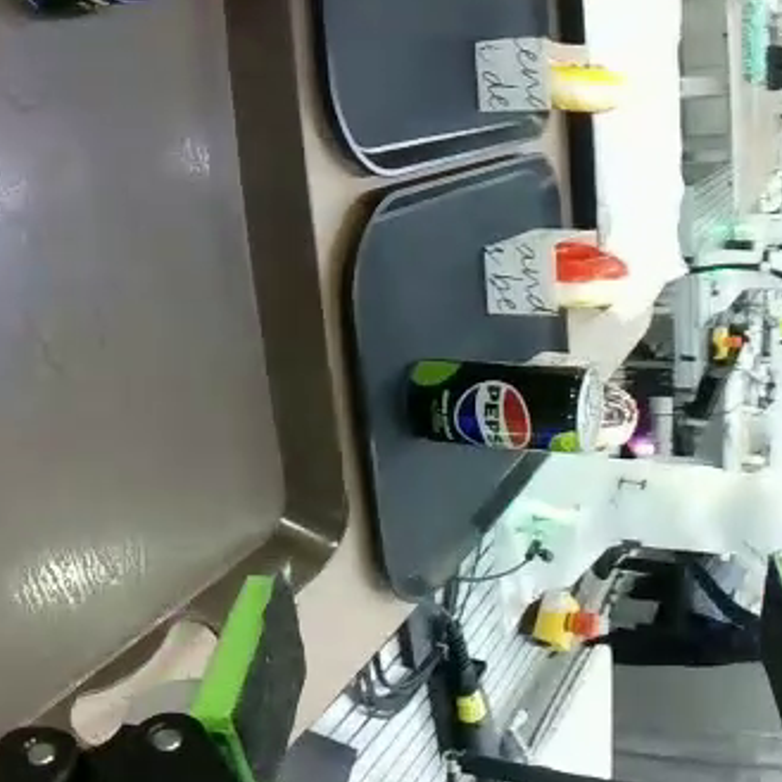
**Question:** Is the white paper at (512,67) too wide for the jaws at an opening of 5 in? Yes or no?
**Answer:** No

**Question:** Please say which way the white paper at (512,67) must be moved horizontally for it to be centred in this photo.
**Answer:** Left

